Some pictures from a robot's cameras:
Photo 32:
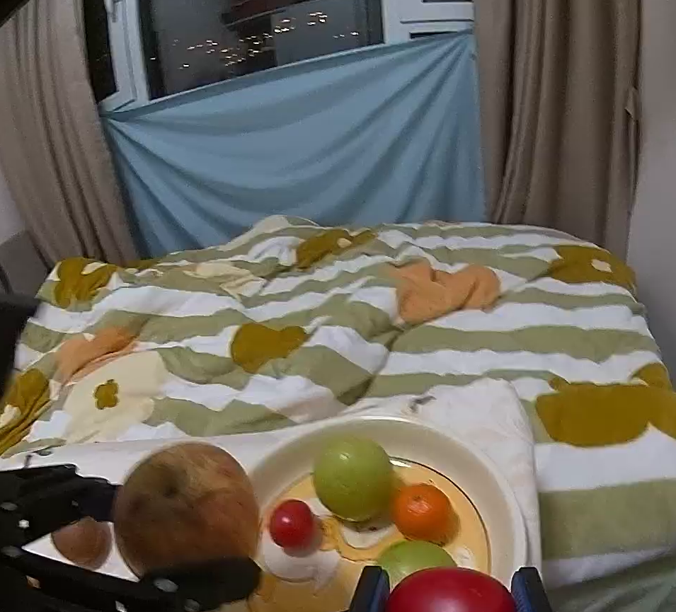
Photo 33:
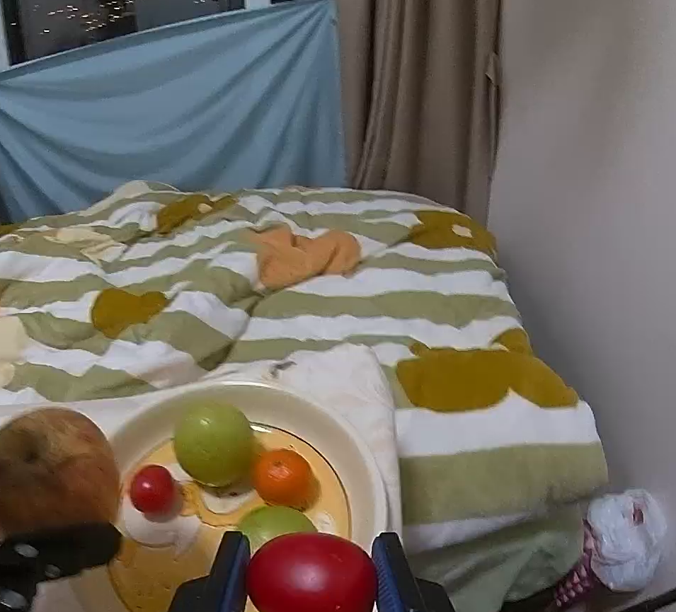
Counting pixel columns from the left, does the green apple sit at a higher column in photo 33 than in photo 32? No
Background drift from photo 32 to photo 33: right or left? Left
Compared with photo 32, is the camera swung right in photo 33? Yes
